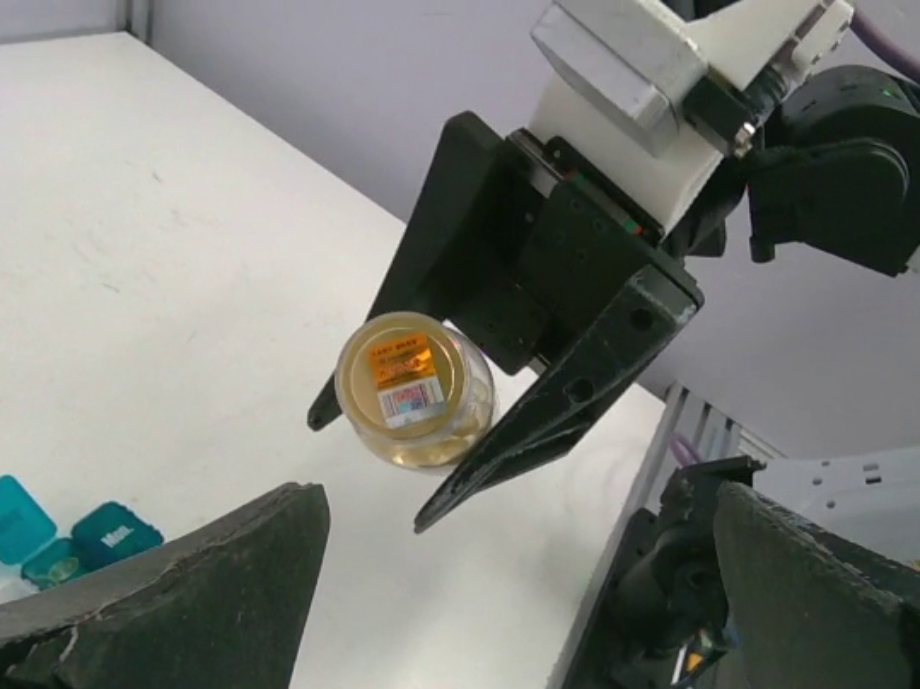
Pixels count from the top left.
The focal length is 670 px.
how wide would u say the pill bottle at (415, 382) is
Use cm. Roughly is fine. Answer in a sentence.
In reality, the pill bottle at (415, 382) is 5 centimetres wide.

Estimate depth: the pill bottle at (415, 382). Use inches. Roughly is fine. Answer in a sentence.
The pill bottle at (415, 382) appears at a camera distance of 8 inches.

